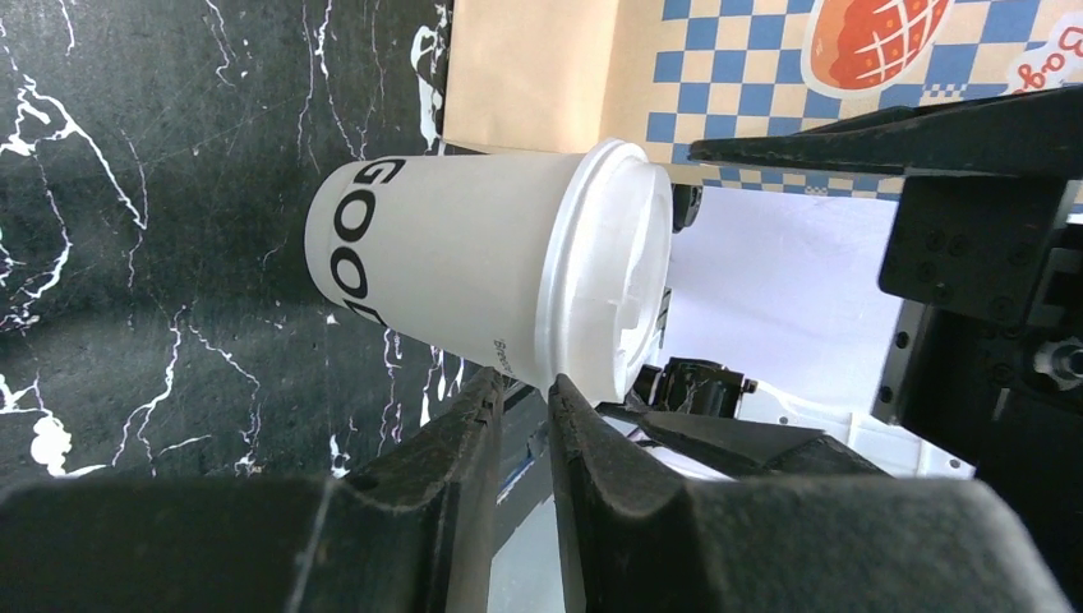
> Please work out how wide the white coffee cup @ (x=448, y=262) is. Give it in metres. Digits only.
0.06
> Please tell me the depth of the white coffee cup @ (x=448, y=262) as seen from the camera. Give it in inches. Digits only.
6
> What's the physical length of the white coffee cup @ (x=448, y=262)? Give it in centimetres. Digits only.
13
